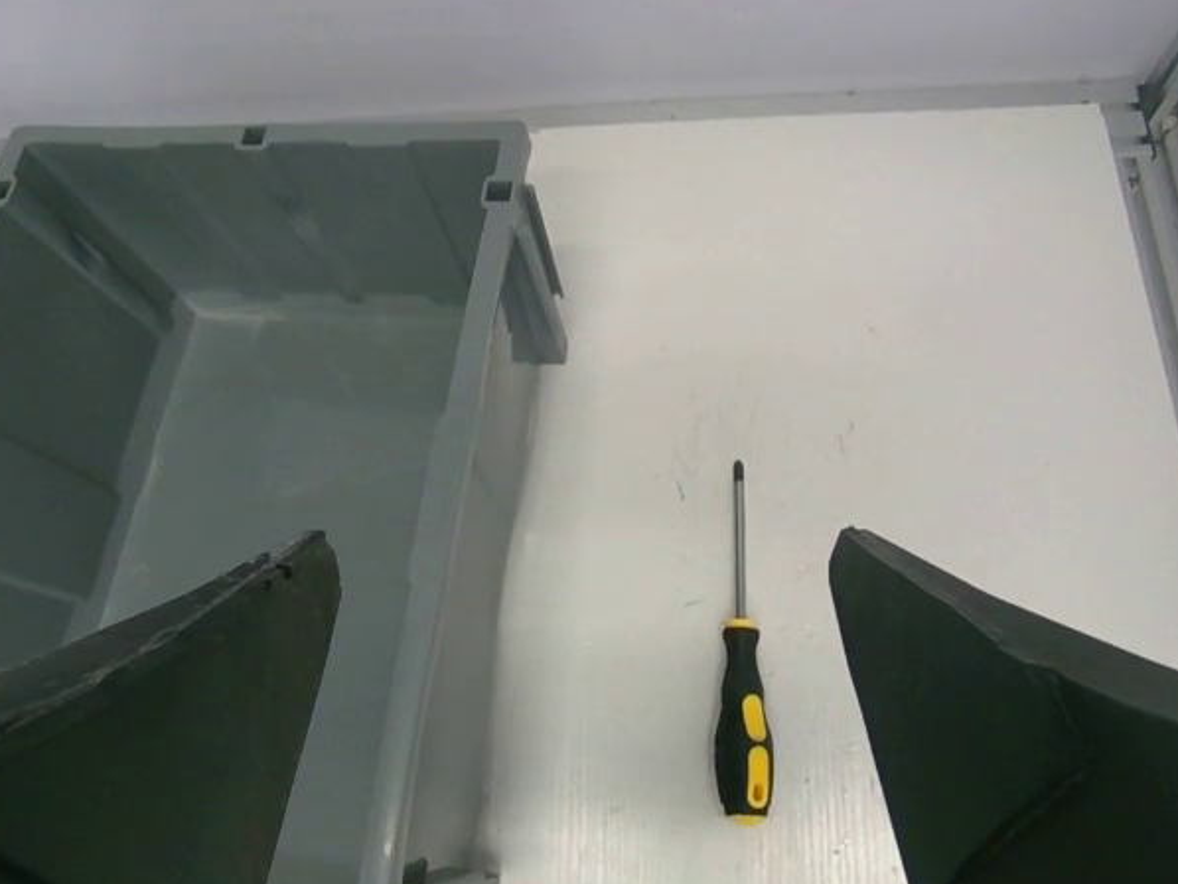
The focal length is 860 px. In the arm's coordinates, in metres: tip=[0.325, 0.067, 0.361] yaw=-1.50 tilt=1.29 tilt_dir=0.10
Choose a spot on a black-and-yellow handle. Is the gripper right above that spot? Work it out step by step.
Black-and-yellow handle: at (740, 735)
Going straight down, the gripper lands at: (667, 718)
Error right in the image: about 0.038 m
Error up in the image: about -0.011 m
Image right, in the arm's axes = (cos(yaw), sin(yaw)) = (cos(-1.50), sin(-1.50)) = (0.071, -0.997)
Image up, in the arm's axes = (-sin(yaw), cos(yaw)) = (0.997, 0.071)
Move = error right * image right + error up * image up = 0.038 * (0.071, -0.997) + (-0.011) * (0.997, 0.071) = (-0.008, -0.039) m
New position = tip + move = (0.325, 0.067) + (-0.008, -0.039) = (0.317, 0.028) m
Length of the move = sqrt((-0.008)^2 + (-0.039)^2) = 0.040 m
Lined up (within 0.02 m)? 0.040 >= 0.02, so no
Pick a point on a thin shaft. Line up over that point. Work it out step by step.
Thin shaft: at (740, 571)
Going straight down, the gripper lands at: (667, 718)
Error right in the image: about 0.045 m
Error up in the image: about 0.080 m
Image right, in the arm's axes = (cos(yaw), sin(yaw)) = (cos(-1.50), sin(-1.50)) = (0.071, -0.997)
Image up, in the arm's axes = (-sin(yaw), cos(yaw)) = (0.997, 0.071)
Move = error right * image right + error up * image up = 0.045 * (0.071, -0.997) + 0.080 * (0.997, 0.071) = (0.083, -0.039) m
New position = tip + move = (0.325, 0.067) + (0.083, -0.039) = (0.408, 0.028) m
Length of the move = sqrt(0.083^2 + (-0.039)^2) = 0.092 m
Lined up already (within 0.02 m)? 0.092 >= 0.02, so no
